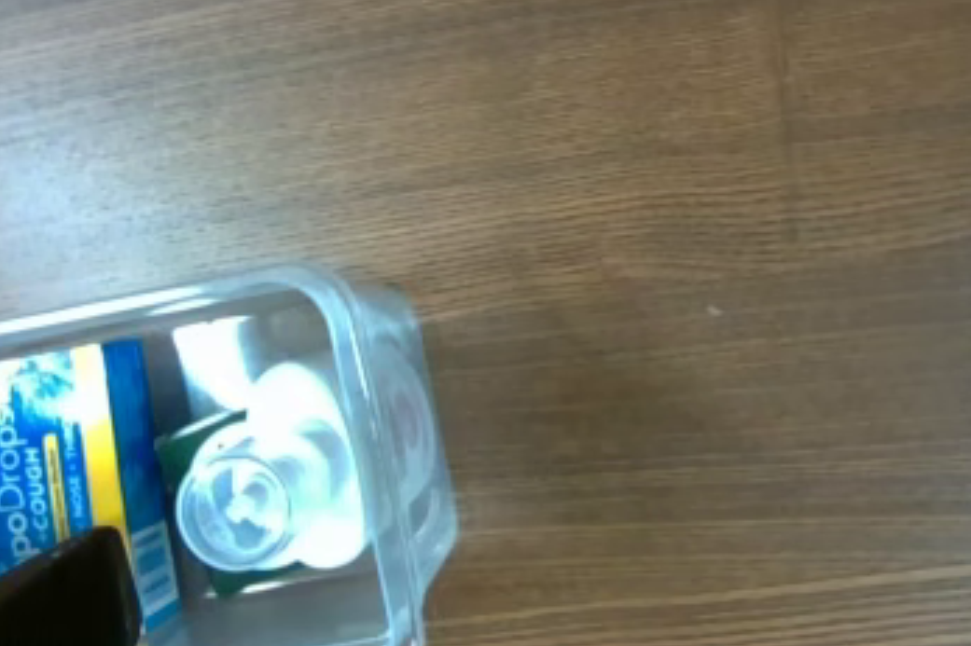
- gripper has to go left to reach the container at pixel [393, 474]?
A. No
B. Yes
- B
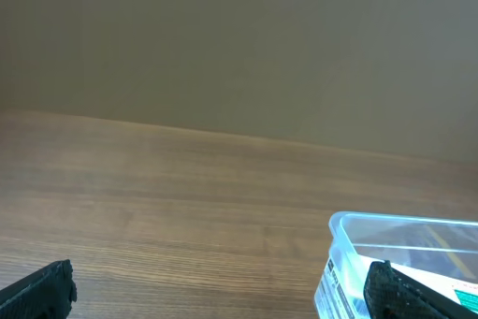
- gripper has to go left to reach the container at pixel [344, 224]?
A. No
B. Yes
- A
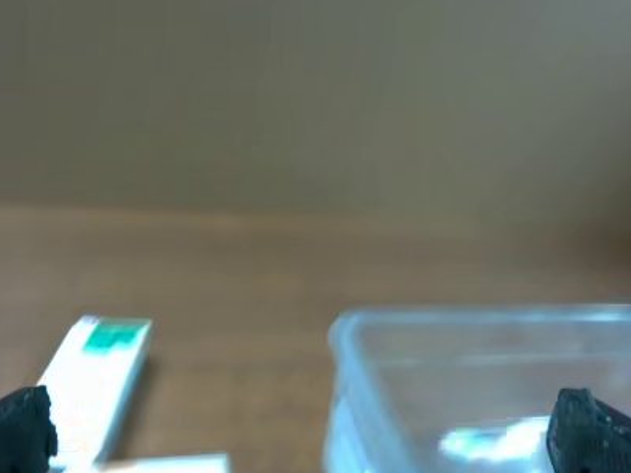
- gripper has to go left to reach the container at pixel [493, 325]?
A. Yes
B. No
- B
